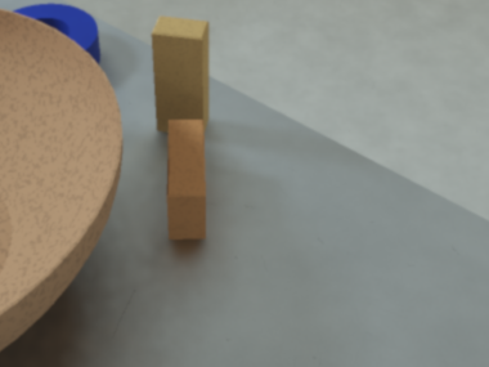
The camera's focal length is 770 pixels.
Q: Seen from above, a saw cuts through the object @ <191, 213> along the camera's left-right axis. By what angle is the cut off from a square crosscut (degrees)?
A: 5
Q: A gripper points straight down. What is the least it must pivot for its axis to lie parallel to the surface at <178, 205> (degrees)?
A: 0
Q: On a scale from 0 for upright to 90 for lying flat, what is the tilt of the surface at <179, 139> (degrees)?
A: 90
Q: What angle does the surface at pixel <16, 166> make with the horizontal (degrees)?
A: 28
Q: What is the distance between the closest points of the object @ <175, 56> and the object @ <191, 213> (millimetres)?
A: 19
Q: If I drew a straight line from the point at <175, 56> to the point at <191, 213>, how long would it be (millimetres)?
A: 80
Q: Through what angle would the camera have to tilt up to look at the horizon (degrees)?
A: 45
